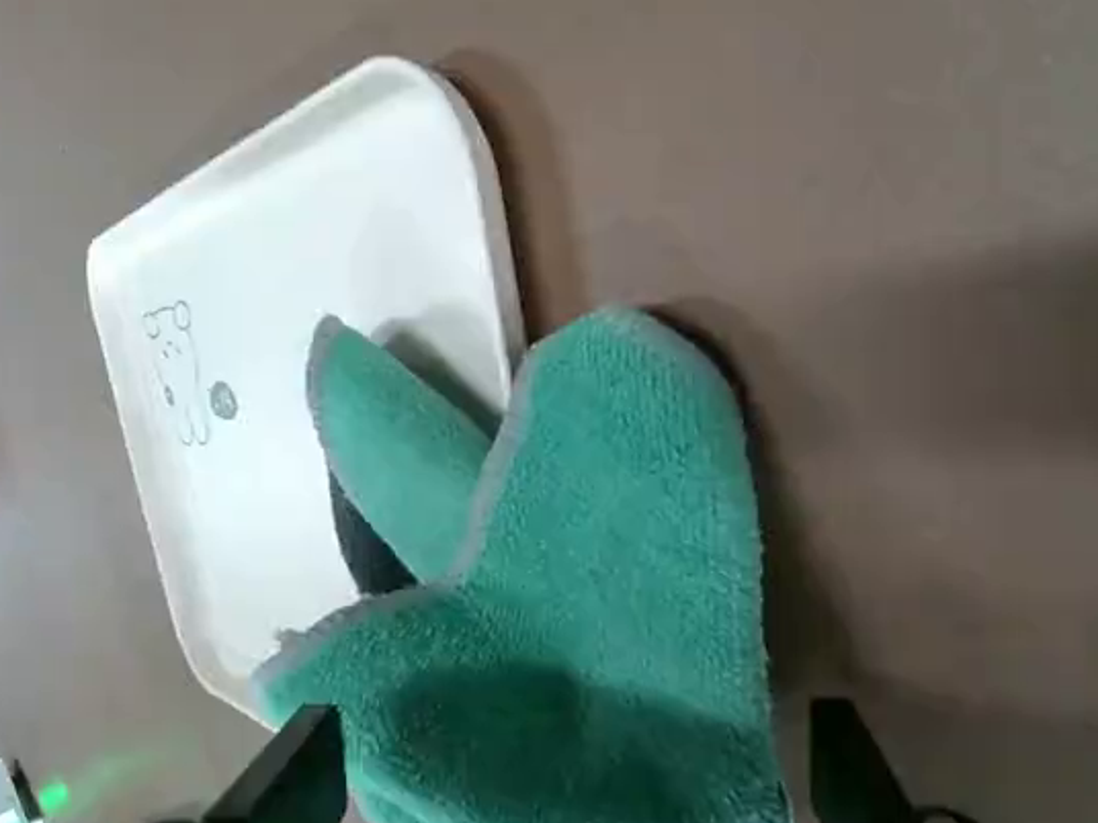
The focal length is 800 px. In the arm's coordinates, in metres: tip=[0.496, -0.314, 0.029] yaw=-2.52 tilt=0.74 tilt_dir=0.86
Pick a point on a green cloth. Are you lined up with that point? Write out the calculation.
Green cloth: at (556, 609)
Going straight down, the gripper lands at: (584, 704)
Error right in the image ≈ -0.007 m
Error up in the image ≈ 0.018 m
Image right, in the arm's axes = (cos(yaw), sin(yaw)) = (cos(-2.52), sin(-2.52)) = (-0.813, -0.582)
Image up, in the arm's axes = (-sin(yaw), cos(yaw)) = (0.582, -0.813)
Move = error right × image right + error up × image up = -0.007 × (-0.813, -0.582) + 0.018 × (0.582, -0.813) = (0.016, -0.011) m
Goal = tip + move = (0.496, -0.314) + (0.016, -0.011) = (0.512, -0.325) m
Distance to move = √(0.016² + (-0.011)²) = 0.019 m
Lined up (within 0.02 m)? 0.019 < 0.02, so yes
